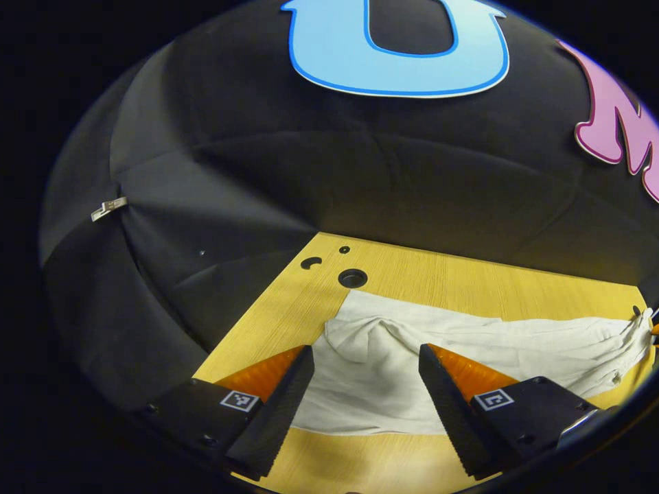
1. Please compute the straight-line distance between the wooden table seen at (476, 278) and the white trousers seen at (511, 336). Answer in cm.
17
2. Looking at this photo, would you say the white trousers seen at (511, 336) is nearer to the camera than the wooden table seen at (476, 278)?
yep
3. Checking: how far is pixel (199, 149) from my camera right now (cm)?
40
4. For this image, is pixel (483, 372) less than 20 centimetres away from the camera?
yep
